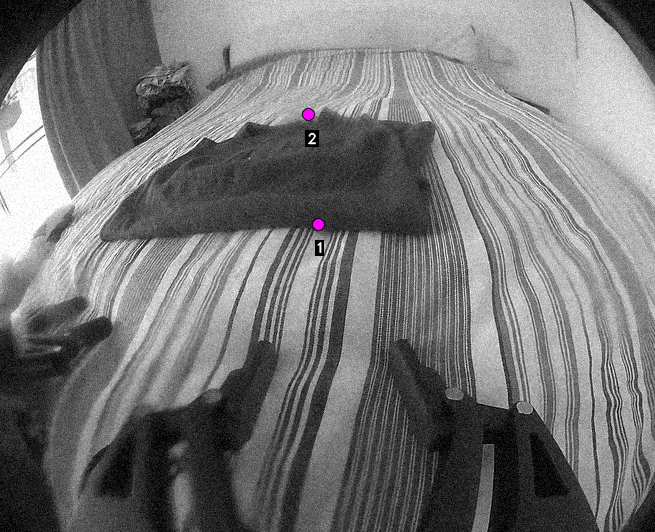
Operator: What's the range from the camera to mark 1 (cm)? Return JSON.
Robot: {"result_cm": 16.6}
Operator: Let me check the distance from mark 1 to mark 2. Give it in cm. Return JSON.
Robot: {"result_cm": 34.6}
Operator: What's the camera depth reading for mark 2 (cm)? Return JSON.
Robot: {"result_cm": 38.6}
